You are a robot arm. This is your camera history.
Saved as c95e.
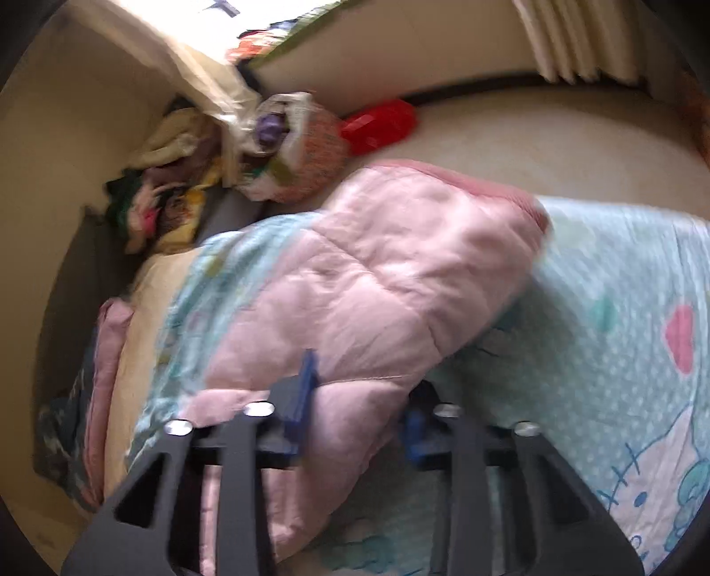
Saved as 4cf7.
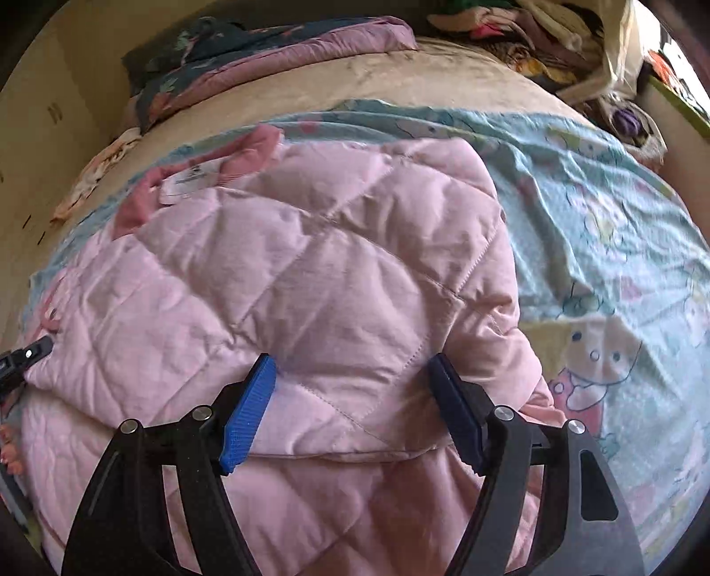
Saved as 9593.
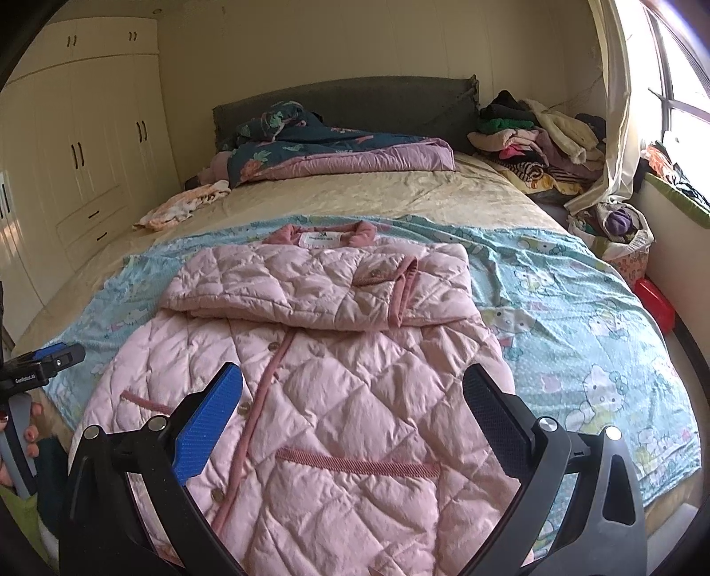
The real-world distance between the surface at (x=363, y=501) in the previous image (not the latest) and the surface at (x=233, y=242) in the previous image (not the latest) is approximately 13.9 centimeters.
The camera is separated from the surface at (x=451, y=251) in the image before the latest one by 11.4 centimeters.
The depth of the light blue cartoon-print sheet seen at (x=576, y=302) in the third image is 36.2 centimeters.
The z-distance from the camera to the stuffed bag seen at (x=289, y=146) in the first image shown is 98.1 centimeters.
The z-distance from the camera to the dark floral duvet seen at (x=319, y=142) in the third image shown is 135.4 centimeters.
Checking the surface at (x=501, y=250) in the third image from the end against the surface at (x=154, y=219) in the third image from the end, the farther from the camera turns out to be the surface at (x=154, y=219) in the third image from the end.
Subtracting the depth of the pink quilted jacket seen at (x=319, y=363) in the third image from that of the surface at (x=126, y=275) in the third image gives 31.1 centimeters.
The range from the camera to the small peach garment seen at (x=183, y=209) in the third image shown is 104.3 centimeters.
